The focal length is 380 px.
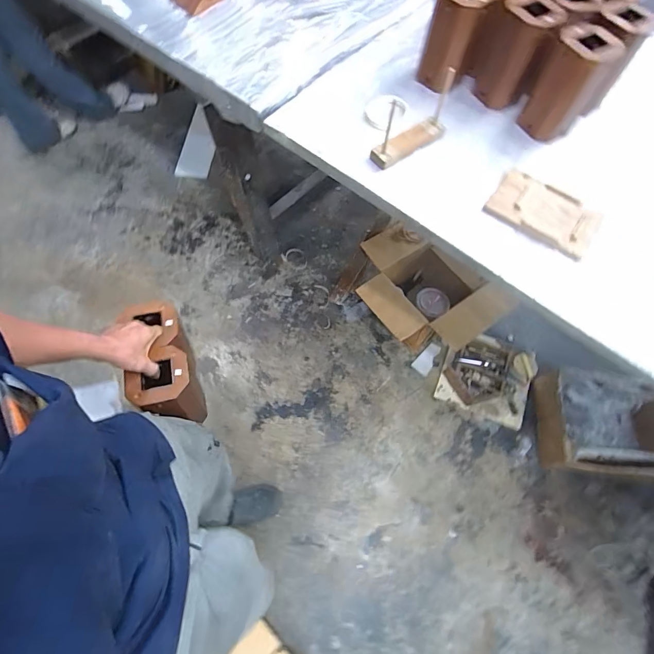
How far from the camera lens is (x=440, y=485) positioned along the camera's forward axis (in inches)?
48.41

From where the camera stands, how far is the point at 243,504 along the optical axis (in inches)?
44.54

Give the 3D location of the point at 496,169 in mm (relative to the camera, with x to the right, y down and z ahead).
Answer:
(384, -357, 869)

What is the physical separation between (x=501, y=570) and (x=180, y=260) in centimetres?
156.9

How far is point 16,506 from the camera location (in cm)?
20.4

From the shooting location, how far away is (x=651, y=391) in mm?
1251

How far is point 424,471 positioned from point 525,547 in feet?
1.167

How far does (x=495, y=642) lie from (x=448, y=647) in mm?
132

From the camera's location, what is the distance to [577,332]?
2.195ft

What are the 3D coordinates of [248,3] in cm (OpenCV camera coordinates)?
(-20.7, -85.7, 101.5)

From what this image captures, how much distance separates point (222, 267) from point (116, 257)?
0.438 metres

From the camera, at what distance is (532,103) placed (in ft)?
2.642

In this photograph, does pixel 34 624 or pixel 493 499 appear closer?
pixel 34 624

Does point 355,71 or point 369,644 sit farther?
point 369,644

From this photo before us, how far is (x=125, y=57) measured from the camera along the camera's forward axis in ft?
6.738

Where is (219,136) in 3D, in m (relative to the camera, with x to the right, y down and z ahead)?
(-0.346, -0.613, 1.234)

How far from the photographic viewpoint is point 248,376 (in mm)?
1363

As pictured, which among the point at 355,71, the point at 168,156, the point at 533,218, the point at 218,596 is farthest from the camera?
the point at 168,156

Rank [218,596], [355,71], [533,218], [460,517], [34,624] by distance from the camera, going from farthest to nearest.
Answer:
[460,517] → [355,71] → [533,218] → [218,596] → [34,624]

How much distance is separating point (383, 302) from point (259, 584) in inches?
33.44

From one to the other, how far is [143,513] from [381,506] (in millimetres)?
944

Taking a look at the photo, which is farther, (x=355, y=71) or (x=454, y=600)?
(x=454, y=600)

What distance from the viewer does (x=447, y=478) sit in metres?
1.239
